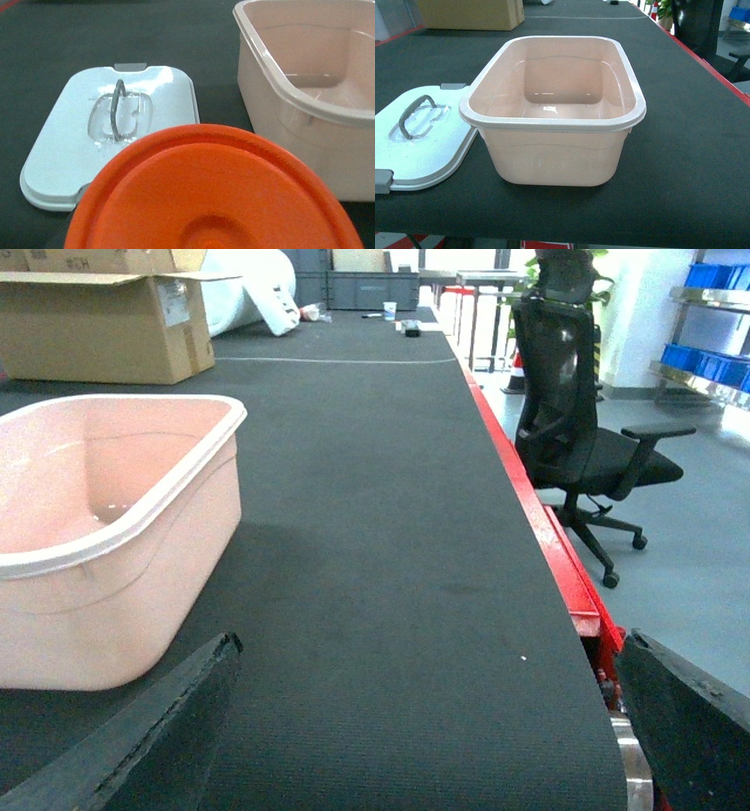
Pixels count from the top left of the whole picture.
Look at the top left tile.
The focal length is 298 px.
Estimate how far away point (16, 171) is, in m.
0.402
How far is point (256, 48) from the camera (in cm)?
32.9
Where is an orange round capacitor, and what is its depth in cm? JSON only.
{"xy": [206, 214], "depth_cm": 7.8}
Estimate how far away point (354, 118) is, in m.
0.226
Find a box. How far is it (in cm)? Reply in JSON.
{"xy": [309, 120], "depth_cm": 25.6}
